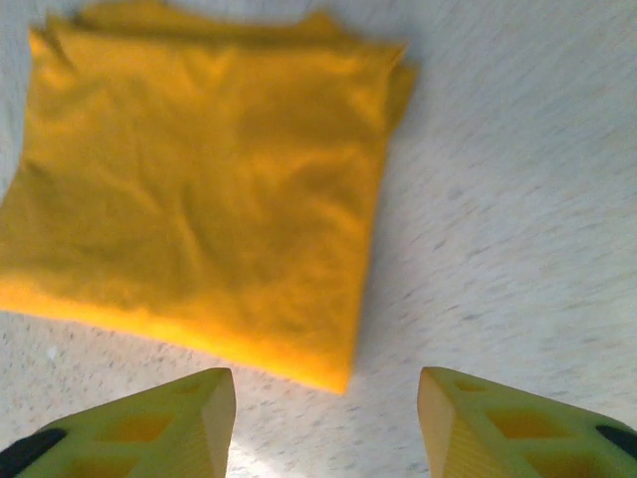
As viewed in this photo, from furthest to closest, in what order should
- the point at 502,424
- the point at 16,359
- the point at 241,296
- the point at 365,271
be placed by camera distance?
the point at 16,359, the point at 365,271, the point at 241,296, the point at 502,424

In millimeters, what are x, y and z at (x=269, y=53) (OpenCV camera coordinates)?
(-32, -120, 245)

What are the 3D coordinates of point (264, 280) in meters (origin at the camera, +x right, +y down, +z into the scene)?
(-0.032, 0.021, 0.223)

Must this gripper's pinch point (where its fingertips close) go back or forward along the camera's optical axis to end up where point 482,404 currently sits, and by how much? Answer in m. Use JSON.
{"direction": "back", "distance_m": 0.023}

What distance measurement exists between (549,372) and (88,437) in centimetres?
23.9

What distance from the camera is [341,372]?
21.7cm

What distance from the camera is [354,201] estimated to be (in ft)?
0.749

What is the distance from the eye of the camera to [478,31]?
24.0cm

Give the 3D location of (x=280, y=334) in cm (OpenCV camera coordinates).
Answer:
(-2.2, 5.1, 21.8)

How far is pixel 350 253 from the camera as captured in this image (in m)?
0.225

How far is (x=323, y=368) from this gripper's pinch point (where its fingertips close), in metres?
0.129

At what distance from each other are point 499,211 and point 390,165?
71mm

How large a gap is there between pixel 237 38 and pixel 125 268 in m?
0.163

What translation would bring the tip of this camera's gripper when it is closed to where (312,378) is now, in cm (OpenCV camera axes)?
(-0.6, 4.1, 12.5)

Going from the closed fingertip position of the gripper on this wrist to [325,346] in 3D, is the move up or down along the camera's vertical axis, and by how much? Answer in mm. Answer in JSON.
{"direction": "down", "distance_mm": 23}

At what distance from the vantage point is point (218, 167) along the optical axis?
244 millimetres

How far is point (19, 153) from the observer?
0.284 meters

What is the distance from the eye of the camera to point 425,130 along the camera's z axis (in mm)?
242

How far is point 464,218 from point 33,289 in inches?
10.30

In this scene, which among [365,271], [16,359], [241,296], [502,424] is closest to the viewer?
[502,424]

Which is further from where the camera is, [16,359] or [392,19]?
[16,359]

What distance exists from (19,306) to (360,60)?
0.254m

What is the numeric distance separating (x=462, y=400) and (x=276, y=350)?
0.514ft

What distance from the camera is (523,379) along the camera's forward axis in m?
0.225

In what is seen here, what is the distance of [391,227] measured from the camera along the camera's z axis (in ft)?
0.792

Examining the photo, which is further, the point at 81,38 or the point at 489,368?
the point at 81,38
